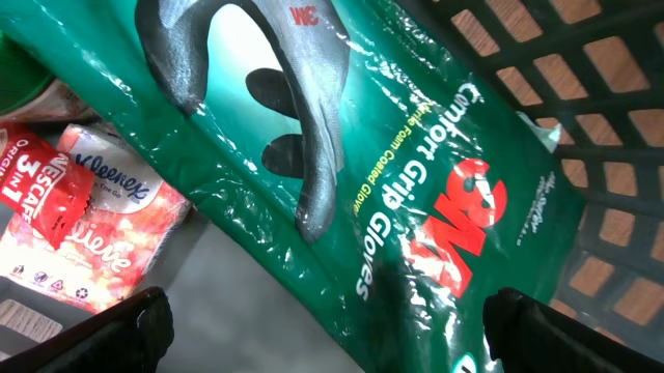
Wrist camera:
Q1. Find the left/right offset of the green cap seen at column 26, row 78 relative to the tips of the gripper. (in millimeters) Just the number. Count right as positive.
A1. -82

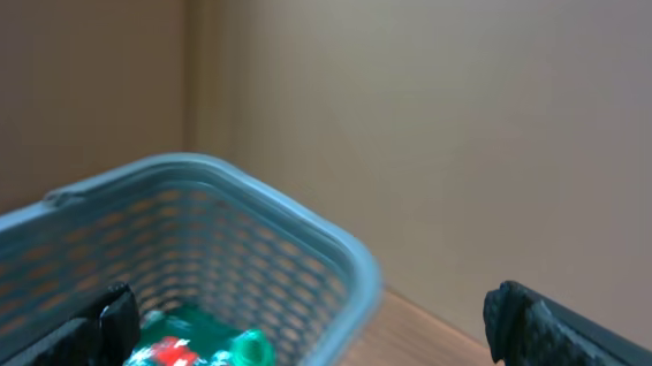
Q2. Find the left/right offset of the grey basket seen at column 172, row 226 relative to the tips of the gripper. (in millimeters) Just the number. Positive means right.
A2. -180

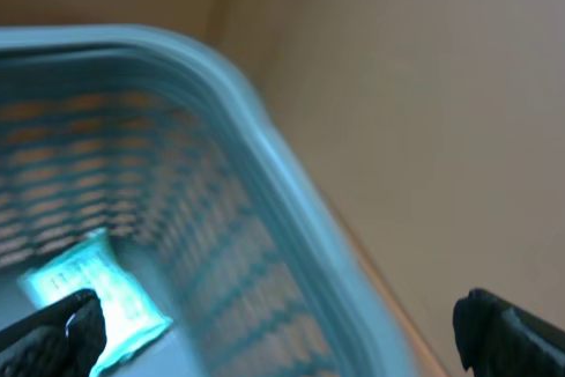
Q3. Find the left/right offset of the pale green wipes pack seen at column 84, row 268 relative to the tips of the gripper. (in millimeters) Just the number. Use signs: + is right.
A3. -191

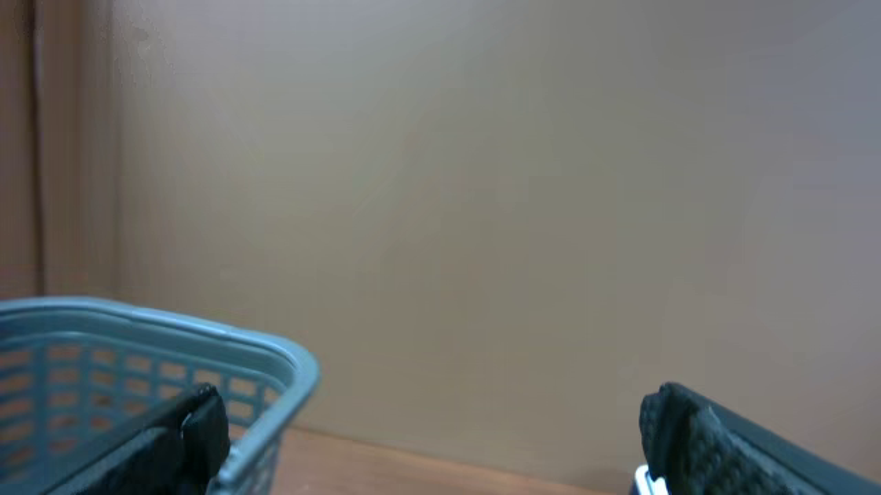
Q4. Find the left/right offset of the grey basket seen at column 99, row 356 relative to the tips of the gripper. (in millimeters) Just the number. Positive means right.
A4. -314

